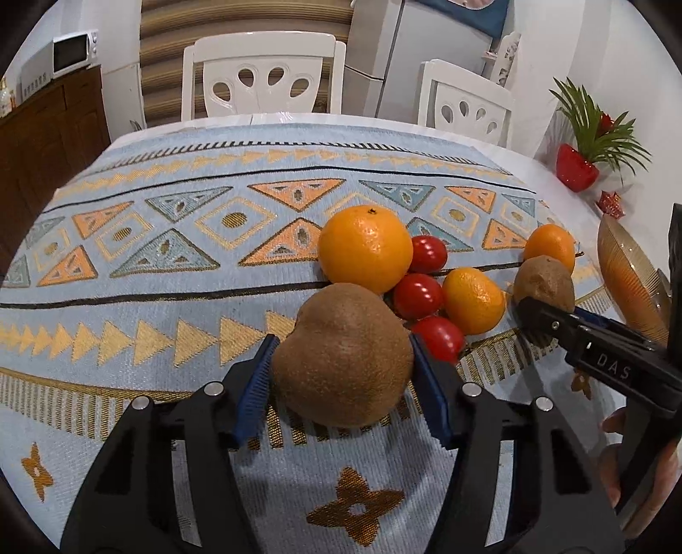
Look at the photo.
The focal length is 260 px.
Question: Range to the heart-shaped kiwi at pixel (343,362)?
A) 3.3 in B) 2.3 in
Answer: A

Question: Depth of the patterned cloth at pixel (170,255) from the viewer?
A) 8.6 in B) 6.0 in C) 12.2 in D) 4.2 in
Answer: B

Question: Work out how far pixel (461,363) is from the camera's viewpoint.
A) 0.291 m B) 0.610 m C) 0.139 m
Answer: C

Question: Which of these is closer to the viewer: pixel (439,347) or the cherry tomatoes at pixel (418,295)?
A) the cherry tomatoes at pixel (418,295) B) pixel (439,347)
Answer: B

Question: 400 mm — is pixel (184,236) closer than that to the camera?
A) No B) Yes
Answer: B

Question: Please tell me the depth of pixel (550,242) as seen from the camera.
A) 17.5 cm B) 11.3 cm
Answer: A

